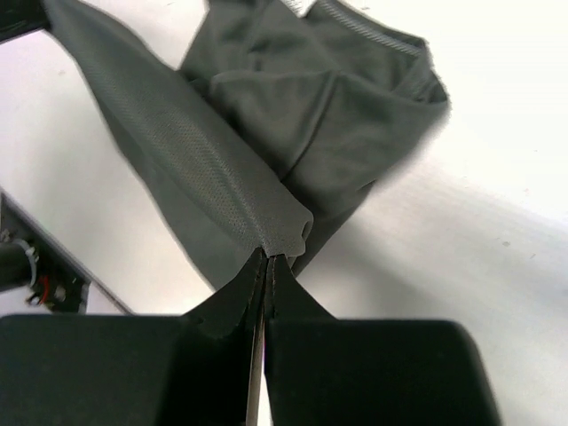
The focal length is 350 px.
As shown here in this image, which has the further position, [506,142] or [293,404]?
[506,142]

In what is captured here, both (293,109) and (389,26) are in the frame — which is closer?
(389,26)

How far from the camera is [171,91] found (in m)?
0.17

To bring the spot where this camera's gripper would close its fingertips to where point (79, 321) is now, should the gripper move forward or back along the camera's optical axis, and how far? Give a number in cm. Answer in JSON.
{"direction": "back", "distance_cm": 11.6}

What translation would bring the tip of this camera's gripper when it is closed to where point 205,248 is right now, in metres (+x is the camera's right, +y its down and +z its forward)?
(-0.058, 0.008, 0.135)

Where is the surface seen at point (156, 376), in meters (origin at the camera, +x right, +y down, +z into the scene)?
(-0.011, 0.014, 0.031)

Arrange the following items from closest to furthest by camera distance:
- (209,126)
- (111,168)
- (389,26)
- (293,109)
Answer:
1. (209,126)
2. (389,26)
3. (293,109)
4. (111,168)

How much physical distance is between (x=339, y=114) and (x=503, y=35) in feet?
0.31

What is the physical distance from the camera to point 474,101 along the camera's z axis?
7.47 inches

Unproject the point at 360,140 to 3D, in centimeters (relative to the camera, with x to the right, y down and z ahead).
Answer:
(4.9, -4.9, 22.1)

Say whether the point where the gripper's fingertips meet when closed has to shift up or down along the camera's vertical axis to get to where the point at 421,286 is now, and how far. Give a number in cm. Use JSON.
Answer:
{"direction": "down", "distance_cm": 2.7}

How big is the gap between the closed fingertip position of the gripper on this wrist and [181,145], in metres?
0.07

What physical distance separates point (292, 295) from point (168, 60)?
282 mm

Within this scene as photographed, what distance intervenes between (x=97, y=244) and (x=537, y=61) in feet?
1.39

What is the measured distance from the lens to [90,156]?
14.91 inches

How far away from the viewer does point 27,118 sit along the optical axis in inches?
17.10

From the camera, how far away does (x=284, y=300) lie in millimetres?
89

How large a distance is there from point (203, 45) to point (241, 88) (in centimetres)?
5.9

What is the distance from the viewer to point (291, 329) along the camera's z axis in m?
0.03

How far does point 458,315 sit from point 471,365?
205 mm

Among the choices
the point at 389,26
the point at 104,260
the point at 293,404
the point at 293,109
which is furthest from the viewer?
the point at 104,260

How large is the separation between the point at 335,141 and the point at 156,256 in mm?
218

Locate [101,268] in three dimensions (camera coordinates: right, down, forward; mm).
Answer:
(-212, 58, 400)

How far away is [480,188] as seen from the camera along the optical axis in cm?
19.5

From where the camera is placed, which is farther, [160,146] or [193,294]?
[193,294]

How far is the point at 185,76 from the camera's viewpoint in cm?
28.4

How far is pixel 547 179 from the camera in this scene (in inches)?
7.03
